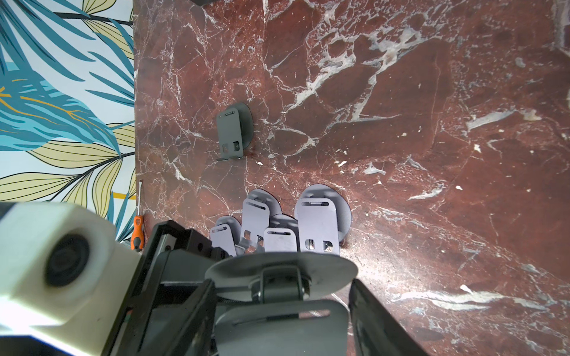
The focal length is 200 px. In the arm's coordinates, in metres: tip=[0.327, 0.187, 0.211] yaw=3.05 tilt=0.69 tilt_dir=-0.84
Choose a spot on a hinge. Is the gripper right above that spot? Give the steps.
Hinge: at (279, 285)
Spot straight below the gripper: (281, 289)
Gap right in the image ≈ 0.004 m
Gap up in the image ≈ 0.005 m
Image right, in the arm's axes = (cos(yaw), sin(yaw)) = (cos(3.05), sin(3.05)) = (-0.996, 0.091)
Image up, in the arm's axes = (-sin(yaw), cos(yaw)) = (-0.091, -0.996)
Move = gap right × image right + gap up × image up = 0.004 × (-0.996, 0.091) + 0.005 × (-0.091, -0.996) = (-0.004, -0.005) m
Goal = tip + move = (0.327, 0.187) + (-0.004, -0.005) = (0.323, 0.182) m
Length of the move = √((-0.004)² + (-0.005)²) = 0.006 m
Lined up (within 0.02 m)? 0.006 < 0.02, so yes
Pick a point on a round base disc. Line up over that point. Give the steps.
Round base disc: at (324, 268)
Spot straight below the gripper: (281, 289)
Gap right in the image ≈ 0.017 m
Gap up in the image ≈ 0.009 m
Image right, in the arm's axes = (cos(yaw), sin(yaw)) = (cos(3.05), sin(3.05)) = (-0.996, 0.091)
Image up, in the arm's axes = (-sin(yaw), cos(yaw)) = (-0.091, -0.996)
Move = gap right × image right + gap up × image up = 0.017 × (-0.996, 0.091) + 0.009 × (-0.091, -0.996) = (-0.018, -0.007) m
Goal = tip + move = (0.327, 0.187) + (-0.018, -0.007) = (0.309, 0.180) m
Length of the move = √((-0.018)² + (-0.007)²) = 0.019 m
Lined up before moving (within 0.02 m)? 0.019 < 0.02, so yes
